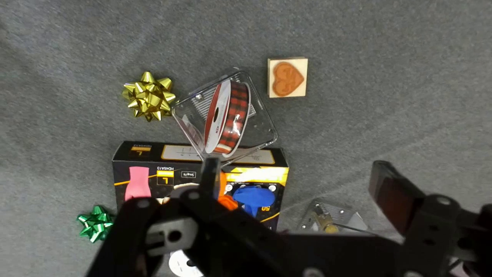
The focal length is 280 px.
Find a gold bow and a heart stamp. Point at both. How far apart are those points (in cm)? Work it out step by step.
Gold bow: pixel (147, 93), depth: about 36.6 cm
Heart stamp: pixel (289, 78), depth: about 37.6 cm
Gap in the image plane: about 18.7 cm
Depth gap = 37.6 - 36.6 = 1.0 cm
Distance = sqrt(gap in the image plane^2 + depth gap^2) = sqrt(18.7^2 + 1.0^2) = 18.7 cm
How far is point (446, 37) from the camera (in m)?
0.391
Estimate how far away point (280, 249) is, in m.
0.079
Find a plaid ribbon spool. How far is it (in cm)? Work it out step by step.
Position in the image: (229, 105)
Edges: (218, 152), (236, 82)
Size in the image = sqrt((236 - 218)^2 + (152 - 82)^2) = 72 px
Actual size: about 8.5 cm
Depth = focal length * actual size / size in the image = 280 * 8.5 / 72 = 33.1 cm
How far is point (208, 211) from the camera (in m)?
0.104
